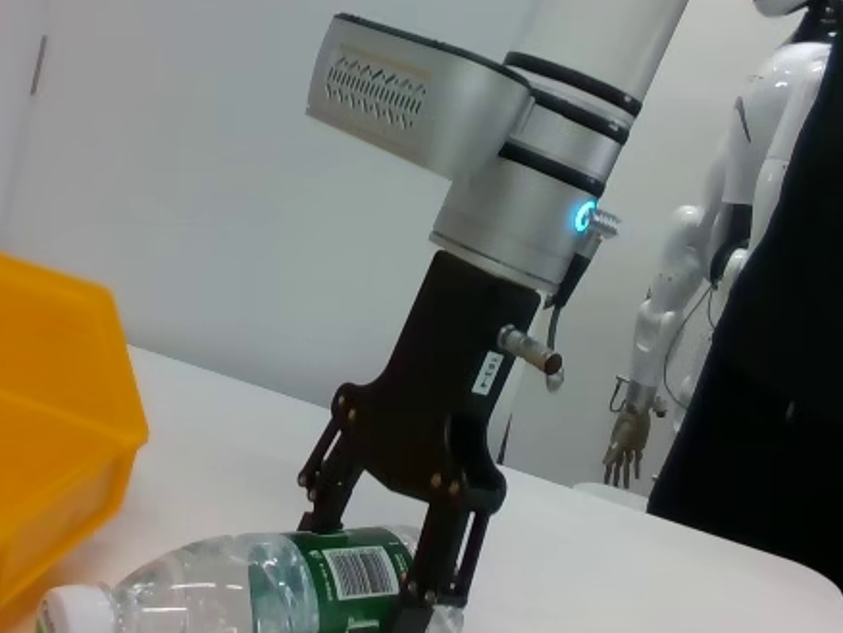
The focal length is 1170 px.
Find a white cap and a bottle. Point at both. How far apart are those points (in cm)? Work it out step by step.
White cap: pixel (77, 620), depth ≈ 40.7 cm
Bottle: pixel (245, 610), depth ≈ 43.9 cm
Gap across the image ≈ 5.6 cm
Depth gap = 43.9 - 40.7 = 3.2 cm
Distance = sqrt(gap across the image^2 + depth gap^2) = sqrt(5.6^2 + 3.2^2) = 6.4 cm
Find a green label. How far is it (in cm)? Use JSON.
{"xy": [360, 564], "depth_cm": 47.0}
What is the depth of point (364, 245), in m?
0.85
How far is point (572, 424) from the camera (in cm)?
258.7
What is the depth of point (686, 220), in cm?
228.9
